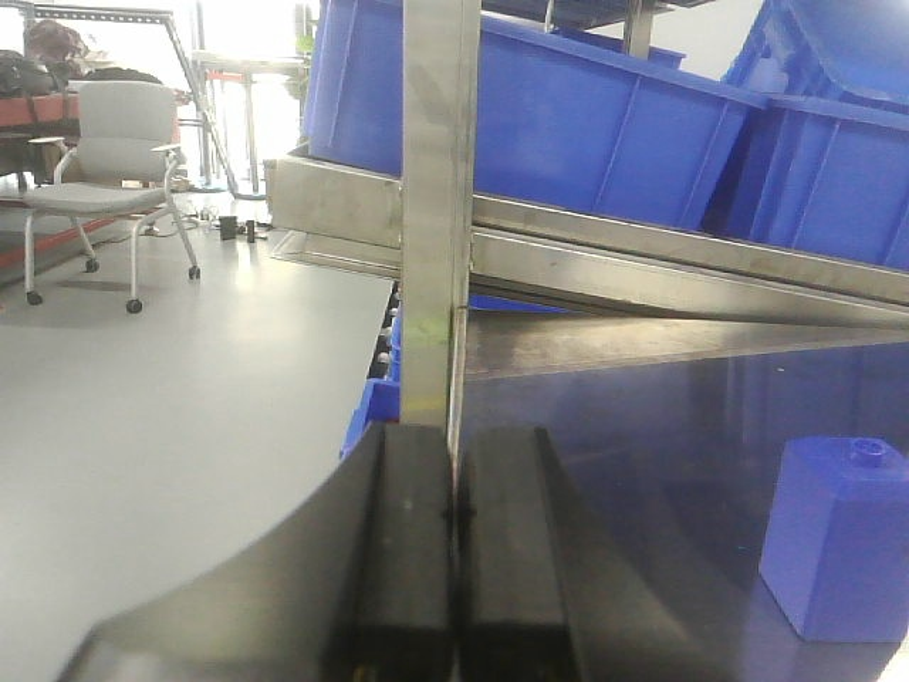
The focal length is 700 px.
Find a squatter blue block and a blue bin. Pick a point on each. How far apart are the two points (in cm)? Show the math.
Squatter blue block: at (834, 561), depth: about 27.4 cm
Blue bin: at (821, 188), depth: about 68.5 cm
Difference across the image: about 30.8 cm
Depth difference = 68.5 - 27.4 = 41.1 cm
Straight-line distance = sqrt(difference across the image^2 + depth difference^2) = sqrt(30.8^2 + 41.1^2) = 51.4 cm
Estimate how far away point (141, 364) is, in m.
1.971
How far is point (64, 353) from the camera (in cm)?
201.5
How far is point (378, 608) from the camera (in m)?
0.075
